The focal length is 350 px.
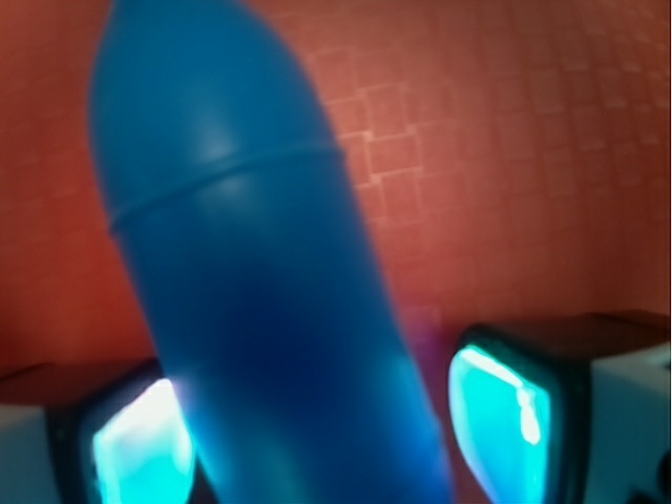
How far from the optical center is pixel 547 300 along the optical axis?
0.08 meters

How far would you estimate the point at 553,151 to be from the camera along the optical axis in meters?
0.08

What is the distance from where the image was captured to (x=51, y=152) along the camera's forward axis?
0.07 m

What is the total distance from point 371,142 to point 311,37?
0.03m

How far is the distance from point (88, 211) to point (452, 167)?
0.270ft

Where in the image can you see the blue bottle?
(251, 284)

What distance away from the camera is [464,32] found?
0.08 meters

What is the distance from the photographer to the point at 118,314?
0.250ft

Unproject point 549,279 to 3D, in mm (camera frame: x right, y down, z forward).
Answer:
(56, 6, 82)

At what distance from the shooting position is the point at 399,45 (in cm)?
7.6

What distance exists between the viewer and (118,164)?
6.0 centimetres

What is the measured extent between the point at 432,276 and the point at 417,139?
0.03 meters

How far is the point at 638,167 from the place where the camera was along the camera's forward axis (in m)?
0.08

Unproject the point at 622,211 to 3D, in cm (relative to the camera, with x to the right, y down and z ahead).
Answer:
(7.7, -1.1, 8.1)

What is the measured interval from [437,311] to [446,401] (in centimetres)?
2.0
